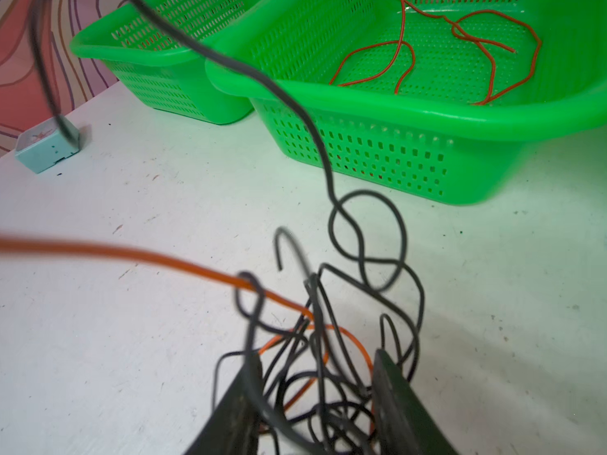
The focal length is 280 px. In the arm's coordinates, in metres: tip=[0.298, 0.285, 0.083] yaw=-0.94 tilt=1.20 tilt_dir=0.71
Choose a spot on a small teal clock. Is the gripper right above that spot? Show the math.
Small teal clock: at (42, 144)
Spot straight below the gripper: (335, 398)
Gap right in the picture ≈ -0.350 m
Gap up in the picture ≈ 0.265 m
Picture right, in the arm's axes = (cos(yaw), sin(yaw)) = (cos(-0.94), sin(-0.94)) = (0.590, -0.808)
Picture up, in the arm's axes = (-sin(yaw), cos(yaw)) = (0.808, 0.590)
Move = gap right · picture right + gap up · picture up = -0.350 · (0.590, -0.808) + 0.265 · (0.808, 0.590) = (0.008, 0.439) m
New position = tip + move = (0.298, 0.285) + (0.008, 0.439) = (0.306, 0.724) m
Distance to move = √(0.008² + 0.439²) = 0.439 m
Lined up (within 0.02 m)? 0.439 ≥ 0.02, so no
